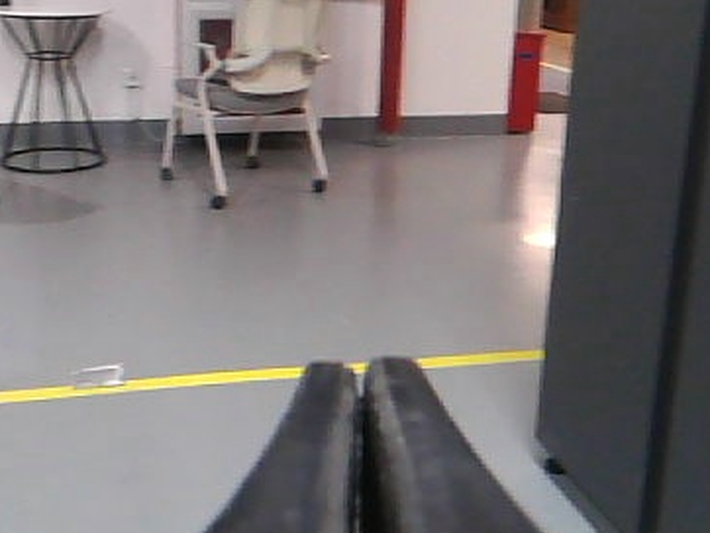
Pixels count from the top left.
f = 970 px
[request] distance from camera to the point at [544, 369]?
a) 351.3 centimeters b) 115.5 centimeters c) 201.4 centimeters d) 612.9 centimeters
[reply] c) 201.4 centimeters
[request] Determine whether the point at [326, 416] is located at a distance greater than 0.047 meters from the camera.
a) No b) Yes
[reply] b) Yes
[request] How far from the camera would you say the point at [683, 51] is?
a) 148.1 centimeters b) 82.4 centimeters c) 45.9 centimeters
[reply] a) 148.1 centimeters
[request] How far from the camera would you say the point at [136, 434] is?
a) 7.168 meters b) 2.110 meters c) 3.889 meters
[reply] b) 2.110 meters
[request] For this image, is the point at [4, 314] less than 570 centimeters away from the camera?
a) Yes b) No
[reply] a) Yes
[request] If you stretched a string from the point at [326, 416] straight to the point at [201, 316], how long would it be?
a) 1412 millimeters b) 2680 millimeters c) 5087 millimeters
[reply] b) 2680 millimeters
